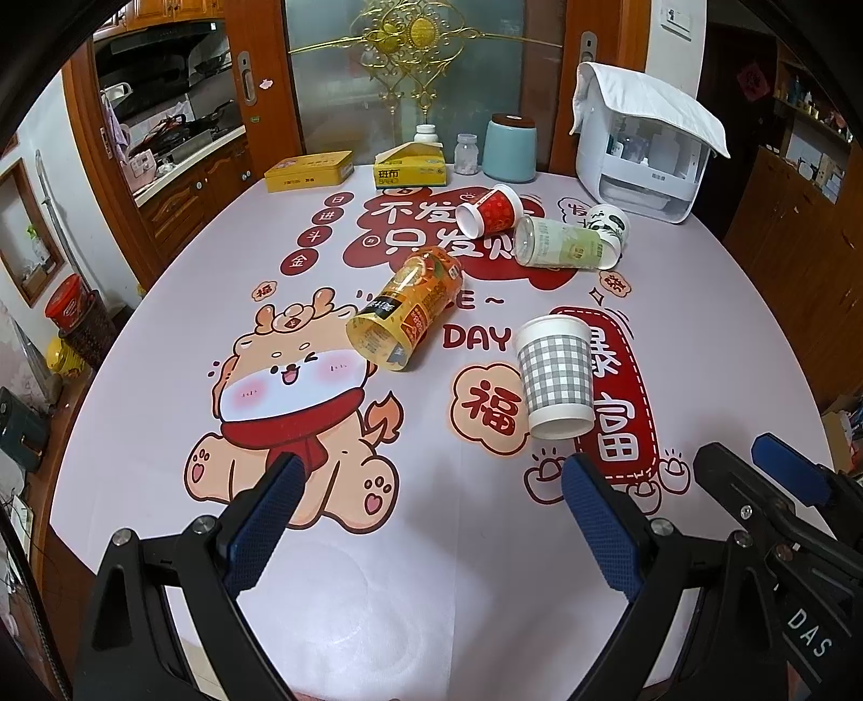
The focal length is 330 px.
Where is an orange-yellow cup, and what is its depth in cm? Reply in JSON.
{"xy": [407, 315], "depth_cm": 27.8}
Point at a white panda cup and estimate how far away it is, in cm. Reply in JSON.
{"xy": [609, 226], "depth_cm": 37.6}
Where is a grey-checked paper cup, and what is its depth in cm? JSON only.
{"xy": [555, 377], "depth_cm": 23.5}
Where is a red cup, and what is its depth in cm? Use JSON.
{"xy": [491, 211], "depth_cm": 40.6}
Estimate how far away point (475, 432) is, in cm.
27.1
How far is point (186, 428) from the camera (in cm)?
26.9
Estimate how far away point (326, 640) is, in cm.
16.8
